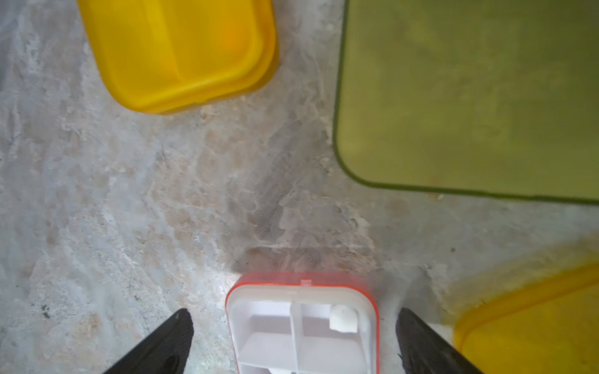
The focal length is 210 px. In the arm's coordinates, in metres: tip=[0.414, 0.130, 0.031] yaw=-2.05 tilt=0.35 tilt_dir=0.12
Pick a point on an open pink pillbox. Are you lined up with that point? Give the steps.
Open pink pillbox: at (301, 327)
Going straight down, the gripper lands at: (294, 308)
Error right in the image ≈ 0.003 m
Error up in the image ≈ -0.012 m
Image right, in the arm's axes = (cos(yaw), sin(yaw)) = (cos(-2.05), sin(-2.05)) = (-0.461, -0.887)
Image up, in the arm's axes = (-sin(yaw), cos(yaw)) = (0.887, -0.461)
Move = error right * image right + error up * image up = 0.003 * (-0.461, -0.887) + (-0.012) * (0.887, -0.461) = (-0.012, 0.003) m
Target = tip + move = (0.414, 0.130) + (-0.012, 0.003) = (0.402, 0.133) m
Length of the move = sqrt((-0.012)^2 + 0.003^2) = 0.012 m
Lined up (within 0.02 m)? 0.012 < 0.02, so yes
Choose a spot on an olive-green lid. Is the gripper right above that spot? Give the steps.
Olive-green lid: at (470, 96)
Going straight down, the gripper lands at: (294, 308)
Error right in the image ≈ 0.062 m
Error up in the image ≈ 0.086 m
Image right, in the arm's axes = (cos(yaw), sin(yaw)) = (cos(-2.05), sin(-2.05)) = (-0.461, -0.887)
Image up, in the arm's axes = (-sin(yaw), cos(yaw)) = (0.887, -0.461)
Move = error right * image right + error up * image up = 0.062 * (-0.461, -0.887) + 0.086 * (0.887, -0.461) = (0.048, -0.095) m
Target = tip + move = (0.414, 0.130) + (0.048, -0.095) = (0.462, 0.035) m
Length of the move = sqrt(0.048^2 + (-0.095)^2) = 0.106 m
Lined up (within 0.02 m)? 0.106 >= 0.02, so no
